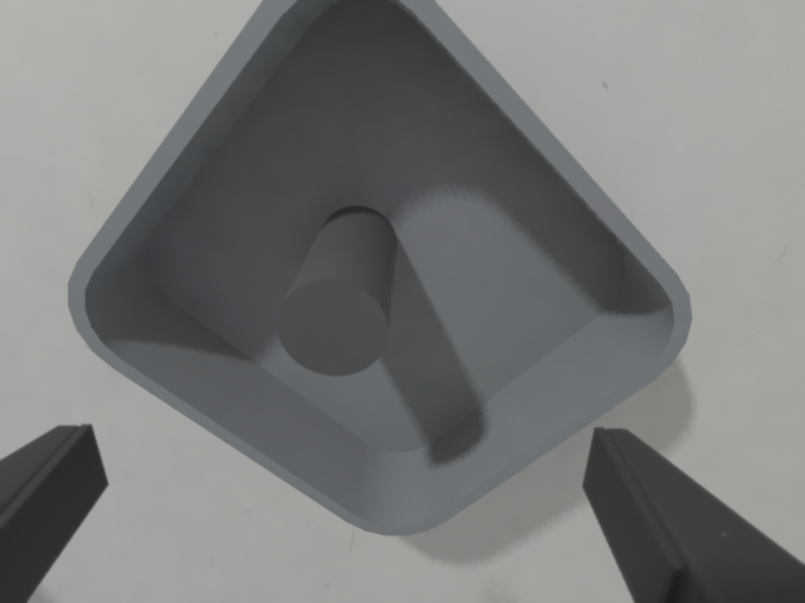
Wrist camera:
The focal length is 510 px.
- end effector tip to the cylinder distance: 6.9 cm
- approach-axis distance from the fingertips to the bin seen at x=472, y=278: 14.6 cm
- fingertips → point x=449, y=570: 28.8 cm
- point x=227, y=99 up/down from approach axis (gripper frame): 5.8 cm up
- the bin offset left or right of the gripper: 4.5 cm to the right
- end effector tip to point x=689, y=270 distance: 20.6 cm
